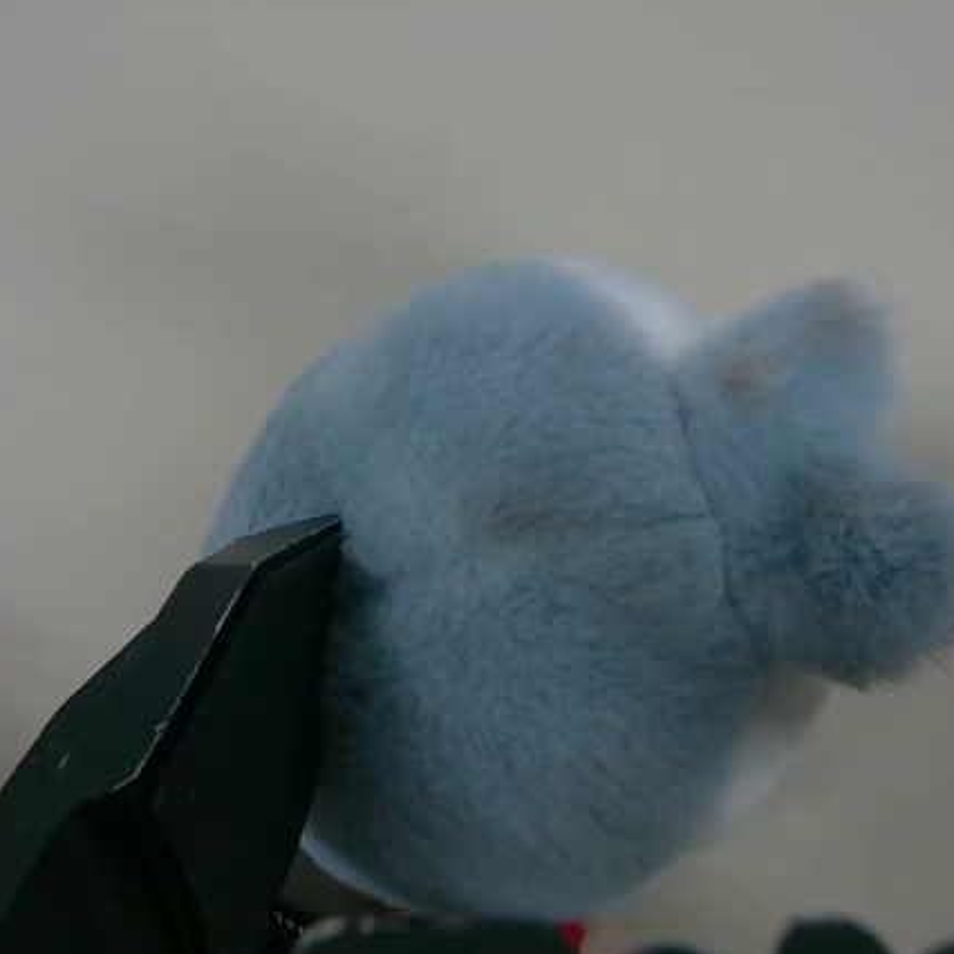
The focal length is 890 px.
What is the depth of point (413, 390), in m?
0.09
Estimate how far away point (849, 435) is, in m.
0.08
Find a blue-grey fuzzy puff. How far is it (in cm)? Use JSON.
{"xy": [576, 583], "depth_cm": 8.3}
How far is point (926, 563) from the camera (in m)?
0.07
